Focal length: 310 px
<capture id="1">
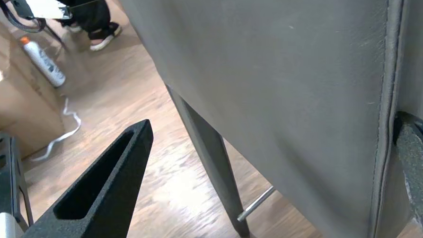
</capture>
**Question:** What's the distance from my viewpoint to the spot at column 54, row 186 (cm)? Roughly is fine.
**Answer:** 138 centimetres

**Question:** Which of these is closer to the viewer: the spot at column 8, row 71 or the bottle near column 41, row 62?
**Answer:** the spot at column 8, row 71

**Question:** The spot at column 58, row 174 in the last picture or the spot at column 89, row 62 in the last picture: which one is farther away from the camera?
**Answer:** the spot at column 89, row 62 in the last picture

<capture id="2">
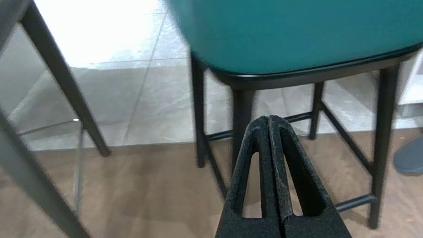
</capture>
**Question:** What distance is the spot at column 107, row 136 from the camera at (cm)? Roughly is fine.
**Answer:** 115 centimetres

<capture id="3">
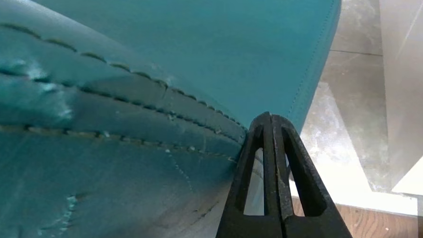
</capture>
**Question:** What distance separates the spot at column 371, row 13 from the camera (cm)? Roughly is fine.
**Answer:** 115 centimetres

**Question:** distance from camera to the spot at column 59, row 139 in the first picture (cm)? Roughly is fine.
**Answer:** 163 centimetres

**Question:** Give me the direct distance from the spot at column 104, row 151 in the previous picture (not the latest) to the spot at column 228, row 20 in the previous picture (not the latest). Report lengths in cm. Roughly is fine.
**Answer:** 85 centimetres

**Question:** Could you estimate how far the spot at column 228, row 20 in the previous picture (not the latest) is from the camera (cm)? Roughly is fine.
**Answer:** 32 centimetres

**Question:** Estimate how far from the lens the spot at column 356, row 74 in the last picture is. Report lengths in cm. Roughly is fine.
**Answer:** 100 centimetres

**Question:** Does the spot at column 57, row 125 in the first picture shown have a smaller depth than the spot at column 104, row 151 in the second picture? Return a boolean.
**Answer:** false

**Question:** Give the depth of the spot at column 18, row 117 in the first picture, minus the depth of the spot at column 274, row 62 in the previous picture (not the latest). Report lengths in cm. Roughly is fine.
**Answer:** 112 centimetres

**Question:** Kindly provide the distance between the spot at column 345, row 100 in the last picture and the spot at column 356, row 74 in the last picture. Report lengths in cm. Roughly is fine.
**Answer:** 12 centimetres

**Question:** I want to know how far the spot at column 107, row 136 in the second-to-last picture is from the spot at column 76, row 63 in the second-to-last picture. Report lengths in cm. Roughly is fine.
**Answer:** 59 centimetres

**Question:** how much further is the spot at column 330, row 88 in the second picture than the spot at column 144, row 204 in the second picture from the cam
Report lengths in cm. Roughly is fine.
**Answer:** 33 centimetres

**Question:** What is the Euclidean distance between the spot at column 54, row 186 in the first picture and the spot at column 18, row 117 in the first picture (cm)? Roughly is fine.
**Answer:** 37 centimetres

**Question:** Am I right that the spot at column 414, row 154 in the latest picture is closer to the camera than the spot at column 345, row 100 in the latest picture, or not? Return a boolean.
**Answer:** true

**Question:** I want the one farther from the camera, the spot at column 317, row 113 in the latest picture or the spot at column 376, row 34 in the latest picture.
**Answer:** the spot at column 376, row 34 in the latest picture

